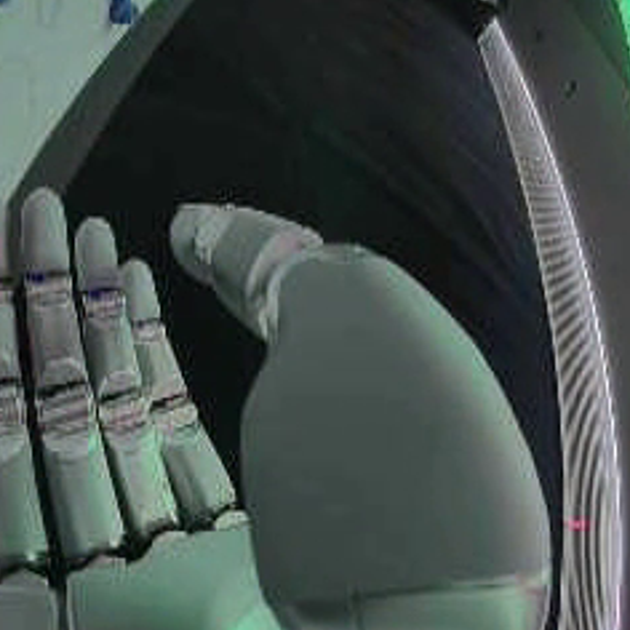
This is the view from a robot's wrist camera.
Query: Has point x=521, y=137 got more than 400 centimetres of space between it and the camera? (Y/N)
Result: N
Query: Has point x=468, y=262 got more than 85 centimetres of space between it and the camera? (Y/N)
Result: Y
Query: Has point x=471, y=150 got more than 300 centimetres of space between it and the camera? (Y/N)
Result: N
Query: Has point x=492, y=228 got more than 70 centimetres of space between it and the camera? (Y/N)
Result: Y
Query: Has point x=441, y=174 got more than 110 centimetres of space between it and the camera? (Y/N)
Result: Y
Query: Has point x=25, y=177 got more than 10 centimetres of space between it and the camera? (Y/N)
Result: Y
